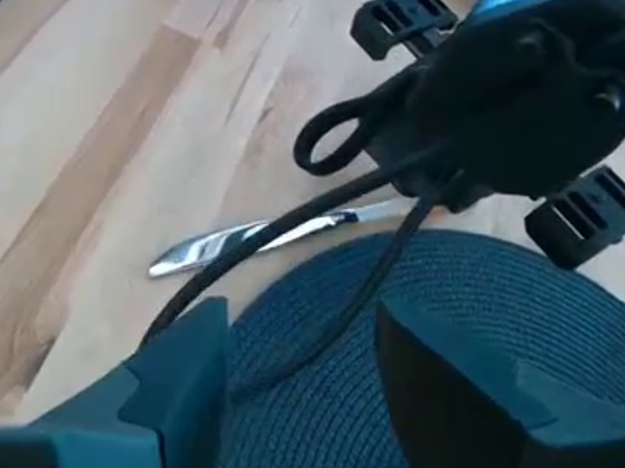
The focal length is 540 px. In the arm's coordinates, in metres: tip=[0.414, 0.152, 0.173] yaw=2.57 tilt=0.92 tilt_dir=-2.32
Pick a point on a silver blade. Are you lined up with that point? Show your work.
Silver blade: pixel (195, 251)
Going straight down, the gripper lands at: (200, 455)
Error right in the picture: about -0.011 m
Error up in the picture: about 0.102 m
Picture right, in the arm's axes = (cos(yaw), sin(yaw)) = (cos(2.57), sin(2.57)) = (-0.841, 0.541)
Picture up, in the arm's axes = (-sin(yaw), cos(yaw)) = (-0.541, -0.841)
Move = error right * picture right + error up * picture up = -0.011 * (-0.841, 0.541) + 0.102 * (-0.541, -0.841) = (-0.046, -0.092) m
New position = tip + move = (0.414, 0.152) + (-0.046, -0.092) = (0.368, 0.060) m
Length of the move = sqrt((-0.046)^2 + (-0.092)^2) = 0.103 m
Lined up (within 0.02 m)? 0.103 >= 0.02, so no
